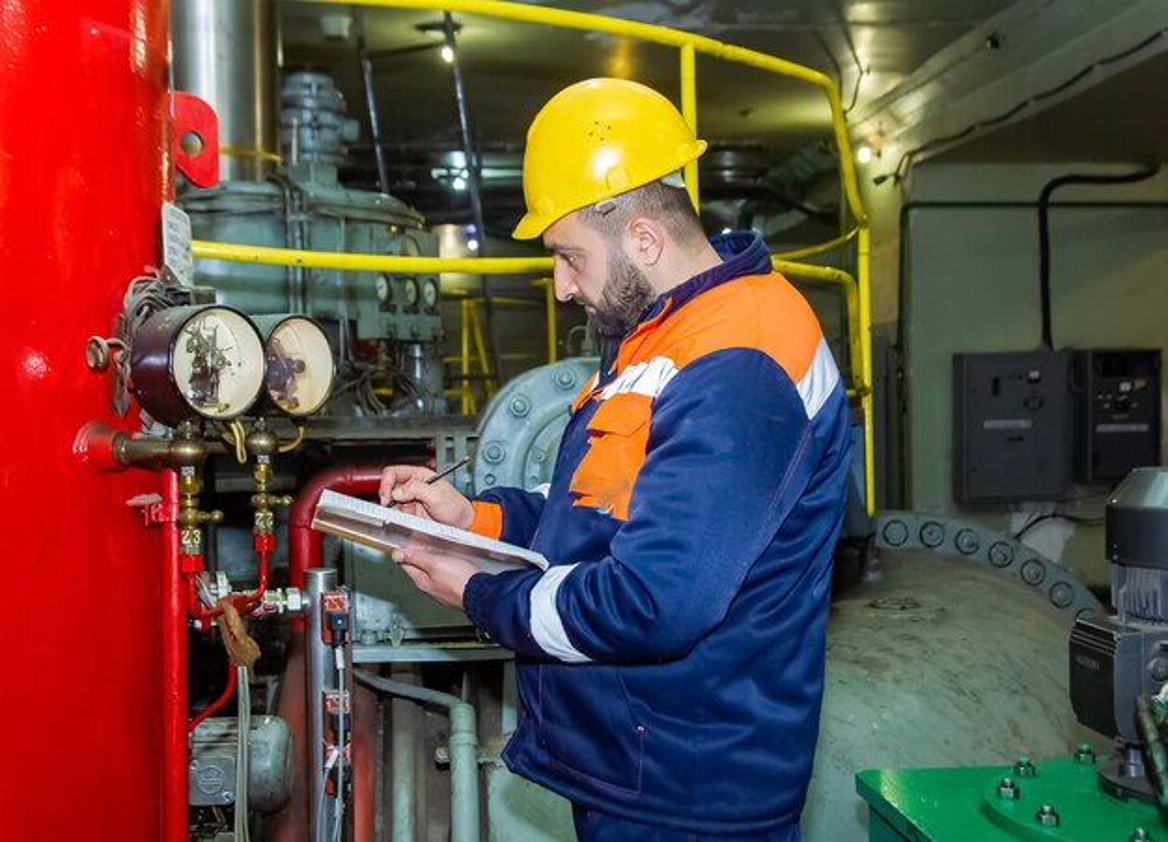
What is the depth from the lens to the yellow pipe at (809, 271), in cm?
334.0
